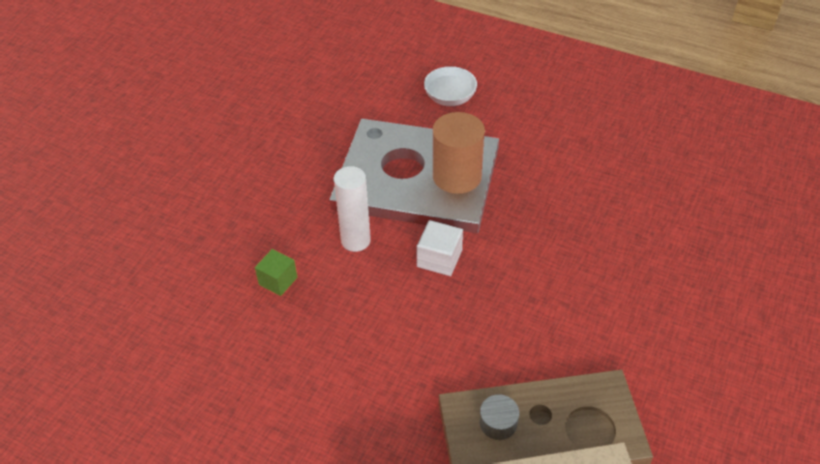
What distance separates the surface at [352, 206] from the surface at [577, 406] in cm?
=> ~24 cm
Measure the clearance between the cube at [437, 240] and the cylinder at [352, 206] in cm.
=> ~5 cm
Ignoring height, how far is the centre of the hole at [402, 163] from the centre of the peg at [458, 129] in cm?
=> ~5 cm
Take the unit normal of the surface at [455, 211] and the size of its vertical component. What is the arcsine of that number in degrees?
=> ~90 degrees
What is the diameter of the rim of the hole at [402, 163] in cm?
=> ~4 cm
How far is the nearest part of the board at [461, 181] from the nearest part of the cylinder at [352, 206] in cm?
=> ~2 cm
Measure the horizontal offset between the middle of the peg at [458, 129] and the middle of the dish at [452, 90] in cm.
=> ~14 cm
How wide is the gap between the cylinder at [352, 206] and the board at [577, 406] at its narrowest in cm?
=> ~17 cm
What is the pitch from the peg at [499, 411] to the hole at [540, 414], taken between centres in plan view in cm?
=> ~3 cm
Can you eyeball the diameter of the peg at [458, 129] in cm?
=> ~5 cm
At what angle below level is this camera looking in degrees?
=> ~49 degrees
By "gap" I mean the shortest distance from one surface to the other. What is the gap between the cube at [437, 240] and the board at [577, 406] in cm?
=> ~12 cm
